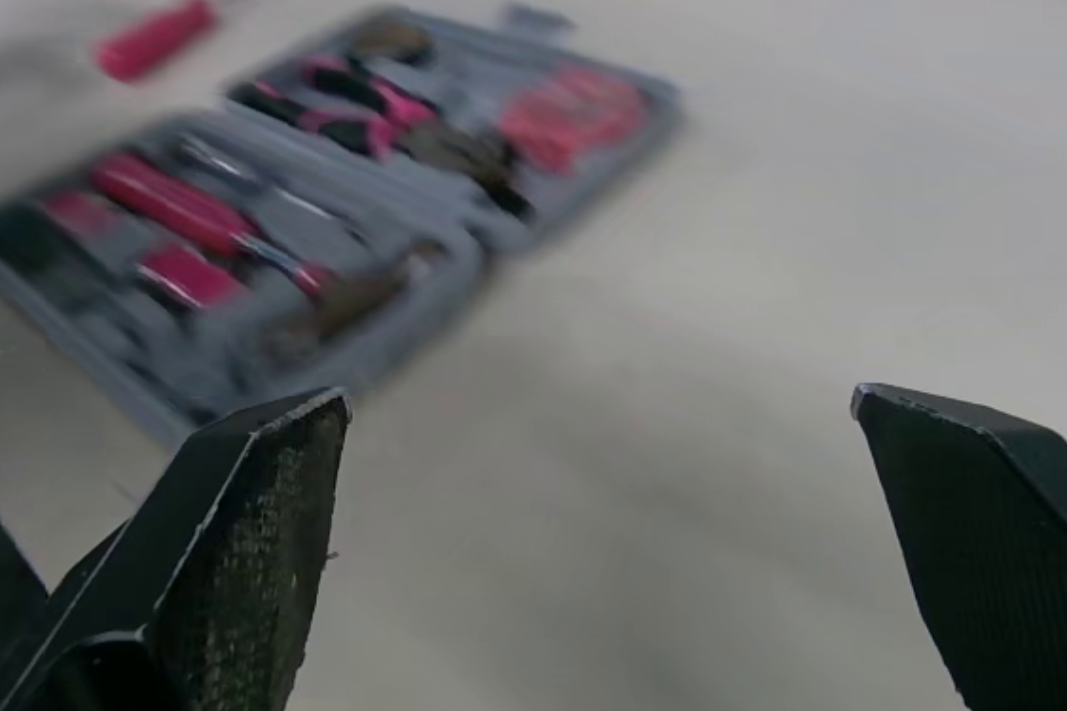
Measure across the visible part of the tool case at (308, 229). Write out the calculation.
True size ~ 24.8 cm
Edges: (71, 355), (617, 67)
Size in the image = sqrt((617 - 71)**2 + (355 - 67)**2) = 617 px
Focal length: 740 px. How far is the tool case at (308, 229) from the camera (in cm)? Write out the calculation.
Distance = focal length * true size / size in the image = 740 * 24.8 / 617 = 29.7 cm
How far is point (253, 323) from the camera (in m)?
0.25
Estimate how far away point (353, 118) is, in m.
0.32
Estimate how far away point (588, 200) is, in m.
0.29
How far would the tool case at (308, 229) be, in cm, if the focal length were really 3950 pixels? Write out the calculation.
Distance = focal length * true size / size in the image = 3950 * 24.8 / 617 = 158.8 cm
